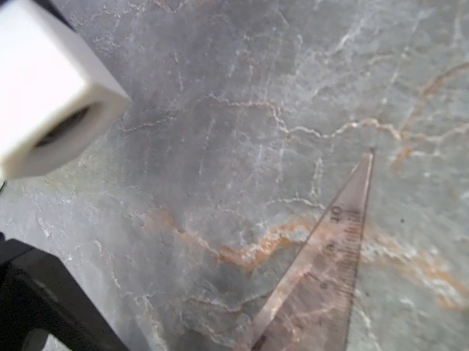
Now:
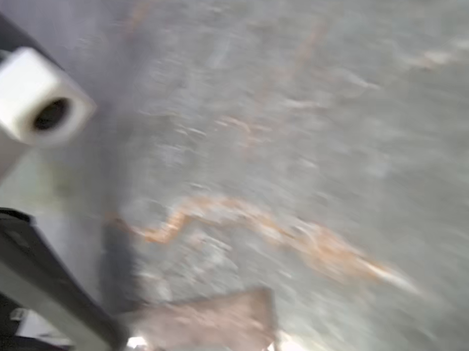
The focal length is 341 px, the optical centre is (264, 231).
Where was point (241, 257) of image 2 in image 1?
[379, 310]
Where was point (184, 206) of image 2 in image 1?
[283, 226]
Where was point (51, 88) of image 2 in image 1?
moved
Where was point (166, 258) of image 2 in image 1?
[248, 287]
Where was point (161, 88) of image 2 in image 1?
[249, 71]
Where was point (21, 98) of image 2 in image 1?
moved
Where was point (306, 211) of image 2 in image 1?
out of view
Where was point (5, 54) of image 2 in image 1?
moved
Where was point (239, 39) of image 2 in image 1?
[386, 12]
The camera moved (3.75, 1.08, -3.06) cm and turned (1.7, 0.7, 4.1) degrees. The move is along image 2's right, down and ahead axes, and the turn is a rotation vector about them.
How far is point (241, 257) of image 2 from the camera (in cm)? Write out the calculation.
Match in image 1: (379, 310)
Lens distortion: small, but non-square pixels can throw off triangulation
Estimated depth ≈ 11.7 cm
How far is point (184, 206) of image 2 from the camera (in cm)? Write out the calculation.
Match in image 1: (283, 226)
Lens distortion: small
Without the rotation = (283, 226) rotated by (-1.7, -0.7, -4.1) degrees = (279, 235)
Disparity in x = 279 - 184 = 95 px
Pixels from centre = 279 - 264 = 15 px
Depth = (focal length · move right - pixels from centre · move ahead) / disparity = (341 · 3.75 - 15 · (-3.06)) / 95 = (1278.75 - (-45.9)) / 95 = 1324.65 / 95 = 13.9 cm
